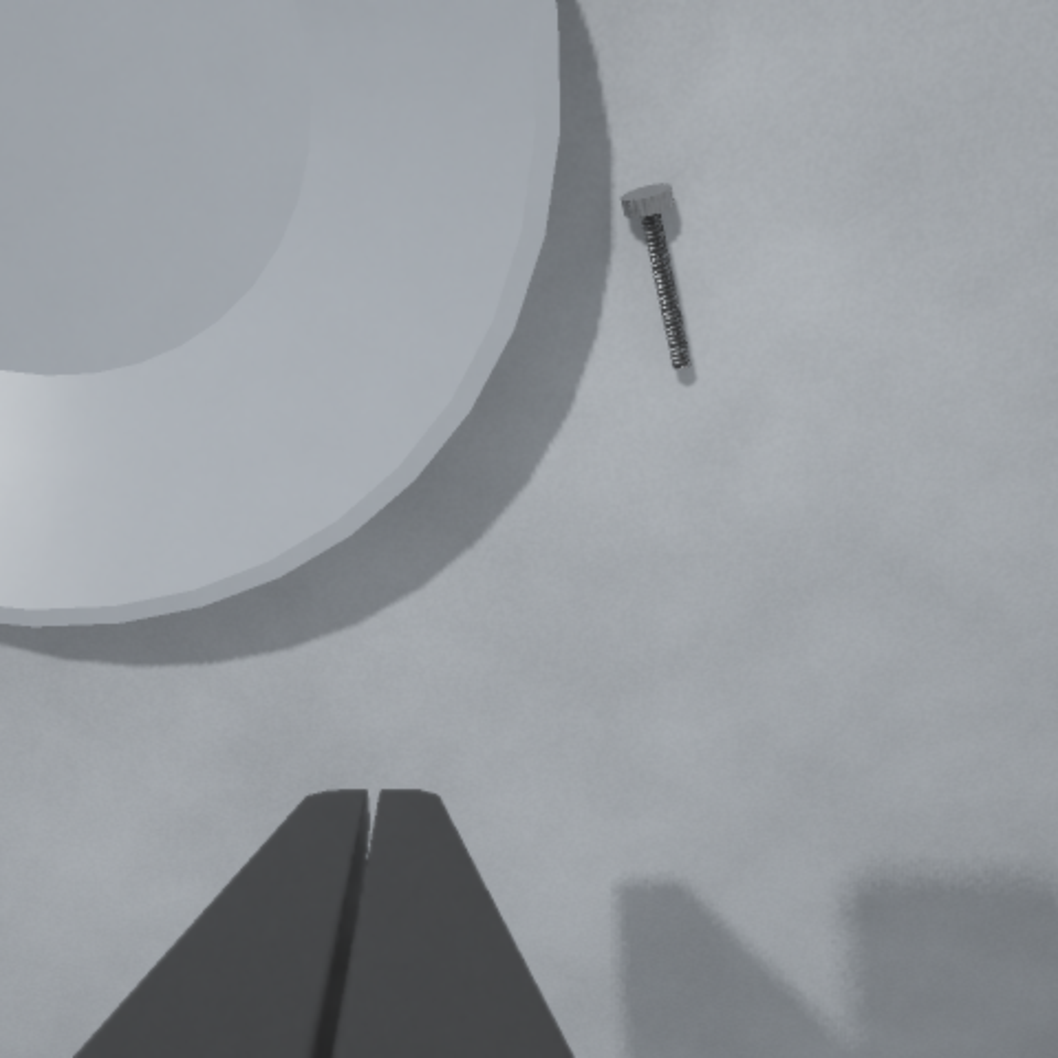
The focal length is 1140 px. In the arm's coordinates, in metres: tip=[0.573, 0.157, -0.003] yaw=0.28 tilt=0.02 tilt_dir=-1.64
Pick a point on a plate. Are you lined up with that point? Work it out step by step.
Plate: at (45, 278)
Spot straight below the gripper: (422, 461)
Gap right in the picture ≈ -0.054 m
Gap up in the picture ≈ 0.021 m
Picture right, in the arm's axes = (cos(yaw), sin(yaw)) = (cos(0.28), sin(0.28)) = (0.961, 0.276)
Picture up, in the arm's axes = (-sin(yaw), cos(yaw)) = (-0.276, 0.961)
Move = gap right × picture right + gap up × picture up = -0.054 × (0.961, 0.276) + 0.021 × (-0.276, 0.961) = (-0.058, 0.005) m
Target = tip + move = (0.573, 0.157) + (-0.058, 0.005) = (0.515, 0.162) m
Length of the move = √((-0.058)² + 0.005²) = 0.058 m
Lined up (within 0.02 m)? 0.058 ≥ 0.02, so no
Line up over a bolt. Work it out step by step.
Bolt: at (662, 267)
Spot straight below the gripper: (422, 461)
Gap right in the picture ≈ 0.034 m
Gap up in the picture ≈ 0.023 m
Picture right, in the arm's axes = (cos(yaw), sin(yaw)) = (cos(0.28), sin(0.28)) = (0.961, 0.276)
Picture up, in the arm's axes = (-sin(yaw), cos(yaw)) = (-0.276, 0.961)
Move = gap right × picture right + gap up × picture up = 0.034 × (0.961, 0.276) + 0.023 × (-0.276, 0.961) = (0.026, 0.031) m
Target = tip + move = (0.573, 0.157) + (0.026, 0.031) = (0.599, 0.188) m
Length of the move = √(0.026² + 0.031²) = 0.040 m
Lined up before the move (within 0.02 m)? 0.040 ≥ 0.02, so no
